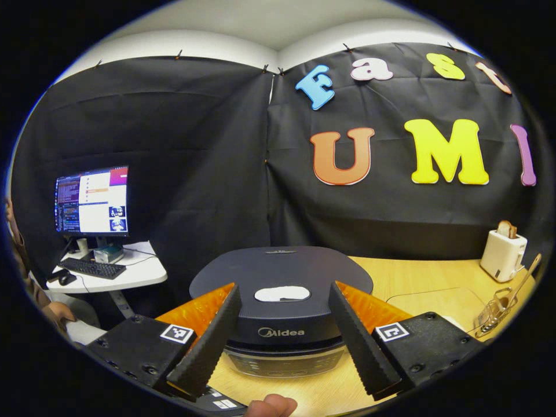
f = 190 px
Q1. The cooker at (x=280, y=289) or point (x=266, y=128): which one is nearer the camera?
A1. cooker at (x=280, y=289)

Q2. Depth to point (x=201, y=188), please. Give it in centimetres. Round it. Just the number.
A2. 88

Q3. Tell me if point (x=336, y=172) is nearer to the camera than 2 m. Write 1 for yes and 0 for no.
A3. 1

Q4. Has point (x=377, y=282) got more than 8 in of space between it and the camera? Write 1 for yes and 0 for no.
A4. 1

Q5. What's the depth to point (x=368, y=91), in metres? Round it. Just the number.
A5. 0.62

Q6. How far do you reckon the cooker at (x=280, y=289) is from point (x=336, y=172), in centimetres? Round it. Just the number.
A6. 71

